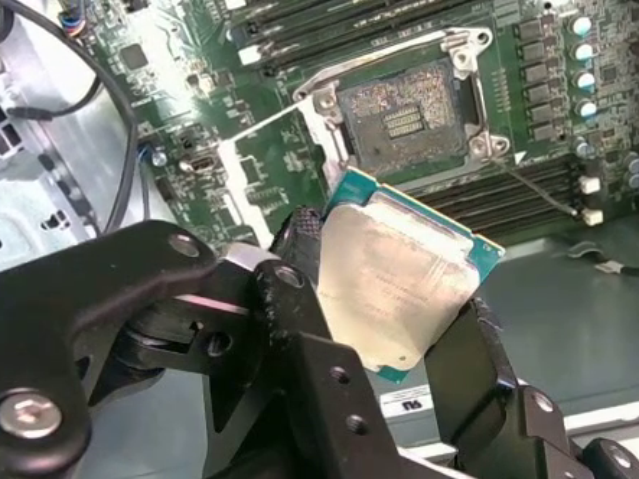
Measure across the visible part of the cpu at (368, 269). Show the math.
Physical span ≈ 3.9 cm
Endpoints: (320, 242), (453, 318)
Span in pixels = √((453 − 320)² + (318 − 242)²) = 153 px
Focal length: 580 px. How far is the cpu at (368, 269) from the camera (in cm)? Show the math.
Distance from the camera = focal length × physical span / span in pixels = 580 × 3.9 / 153 = 14.8 cm
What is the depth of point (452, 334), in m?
0.149
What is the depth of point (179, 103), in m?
0.299
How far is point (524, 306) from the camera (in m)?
0.302
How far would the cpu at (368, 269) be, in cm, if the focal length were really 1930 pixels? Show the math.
Distance from the camera = focal length × physical span / span in pixels = 1930 × 3.9 / 153 = 49.2 cm
